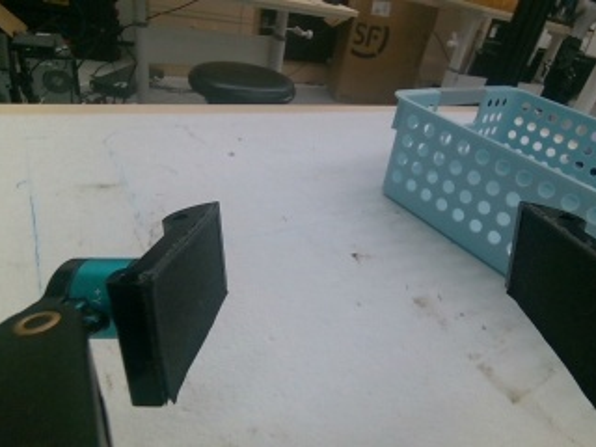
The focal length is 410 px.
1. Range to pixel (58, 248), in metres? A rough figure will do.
0.23 metres
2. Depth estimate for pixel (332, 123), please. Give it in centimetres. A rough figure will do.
46 centimetres
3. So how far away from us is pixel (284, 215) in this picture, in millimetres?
291 millimetres
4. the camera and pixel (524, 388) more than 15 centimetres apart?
Yes
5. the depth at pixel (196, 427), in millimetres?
160 millimetres
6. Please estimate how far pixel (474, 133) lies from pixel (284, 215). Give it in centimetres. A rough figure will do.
14 centimetres
